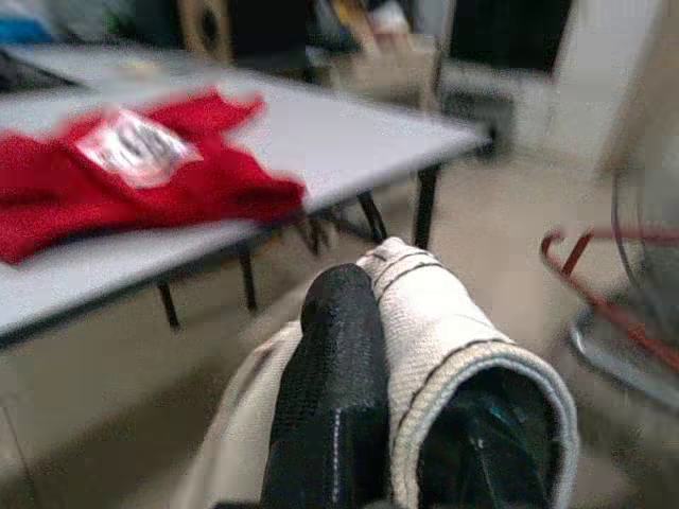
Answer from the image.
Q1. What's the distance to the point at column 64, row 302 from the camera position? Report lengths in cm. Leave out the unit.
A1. 28.8

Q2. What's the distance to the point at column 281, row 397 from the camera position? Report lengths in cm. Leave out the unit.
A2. 6.5

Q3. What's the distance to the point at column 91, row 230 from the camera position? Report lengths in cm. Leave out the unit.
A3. 36.2

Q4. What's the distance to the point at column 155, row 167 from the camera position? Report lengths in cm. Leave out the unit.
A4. 39.3

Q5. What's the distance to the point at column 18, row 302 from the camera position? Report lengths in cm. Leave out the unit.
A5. 28.7

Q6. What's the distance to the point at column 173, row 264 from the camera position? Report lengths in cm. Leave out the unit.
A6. 33.1

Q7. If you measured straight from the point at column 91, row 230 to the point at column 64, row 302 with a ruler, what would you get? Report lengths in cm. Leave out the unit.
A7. 9.4

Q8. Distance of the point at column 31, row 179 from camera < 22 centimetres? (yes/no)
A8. no

